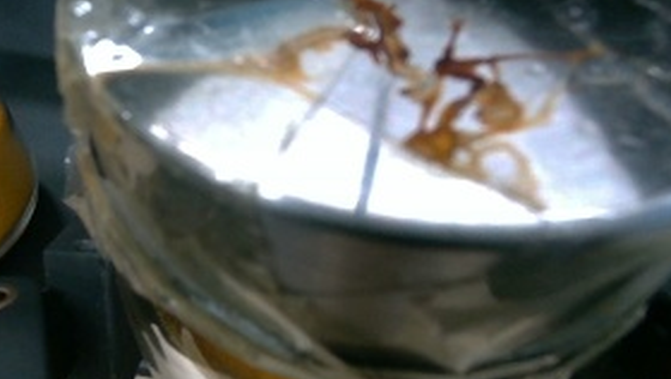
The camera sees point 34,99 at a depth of 19.9 centimetres.
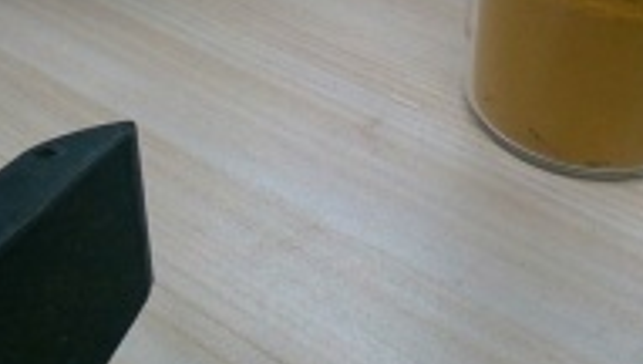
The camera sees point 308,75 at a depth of 18.1 centimetres.
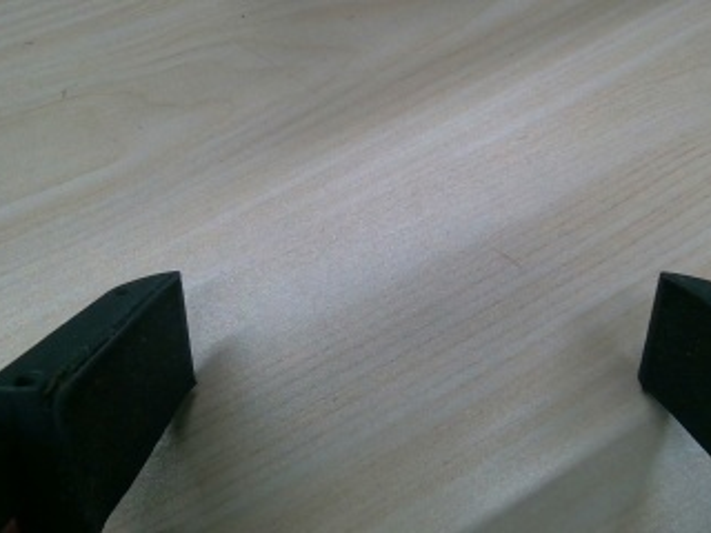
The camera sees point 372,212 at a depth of 11.6 centimetres.
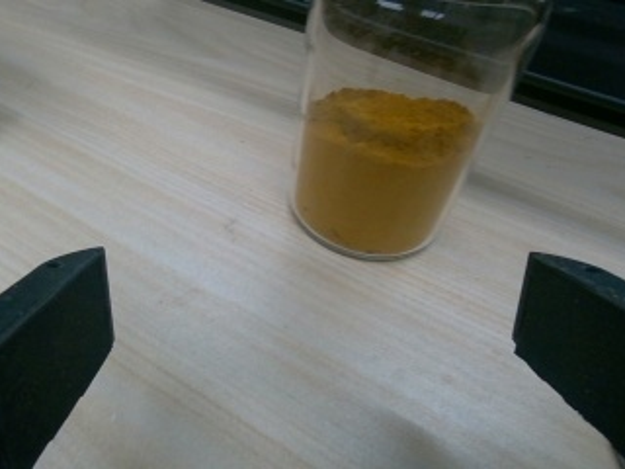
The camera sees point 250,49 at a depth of 24.4 centimetres.
